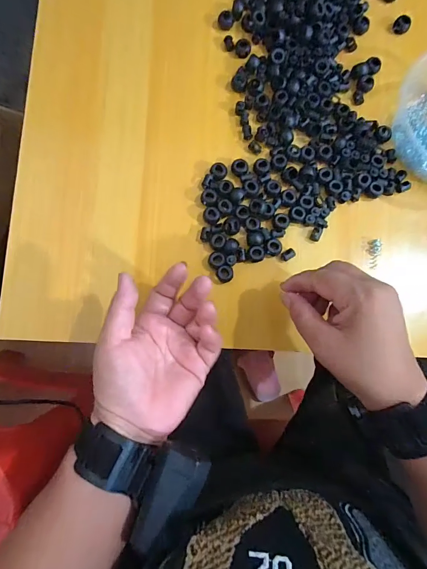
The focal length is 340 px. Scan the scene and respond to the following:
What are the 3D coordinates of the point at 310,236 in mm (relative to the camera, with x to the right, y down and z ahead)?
(101, -49, 354)

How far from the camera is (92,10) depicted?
15.17 inches

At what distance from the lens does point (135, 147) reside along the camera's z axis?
36.4 cm

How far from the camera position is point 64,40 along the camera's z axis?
37.5 centimetres

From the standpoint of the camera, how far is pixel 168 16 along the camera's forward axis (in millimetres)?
391

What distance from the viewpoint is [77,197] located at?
0.35 m

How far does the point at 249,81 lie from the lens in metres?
0.37

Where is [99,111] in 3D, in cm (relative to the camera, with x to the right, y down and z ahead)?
(-12.3, -18.5, 36.6)

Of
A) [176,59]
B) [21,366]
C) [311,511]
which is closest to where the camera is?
[311,511]

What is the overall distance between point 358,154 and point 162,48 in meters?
0.25

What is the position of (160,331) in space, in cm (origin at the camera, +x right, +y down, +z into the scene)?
(-4.5, 4.0, 29.4)

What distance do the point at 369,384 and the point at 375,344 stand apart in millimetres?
28

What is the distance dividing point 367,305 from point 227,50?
1.068 feet

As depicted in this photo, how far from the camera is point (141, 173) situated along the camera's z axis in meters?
0.36

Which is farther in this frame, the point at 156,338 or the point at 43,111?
the point at 43,111

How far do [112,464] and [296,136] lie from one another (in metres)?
0.35

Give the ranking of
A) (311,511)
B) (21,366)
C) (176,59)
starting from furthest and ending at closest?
(21,366) > (176,59) > (311,511)

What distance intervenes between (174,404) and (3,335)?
0.19 m

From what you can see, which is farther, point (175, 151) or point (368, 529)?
point (175, 151)

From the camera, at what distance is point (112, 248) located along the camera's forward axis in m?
0.35

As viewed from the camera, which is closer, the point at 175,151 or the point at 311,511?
the point at 311,511

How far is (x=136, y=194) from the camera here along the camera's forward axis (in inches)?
14.03

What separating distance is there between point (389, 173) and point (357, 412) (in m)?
0.24
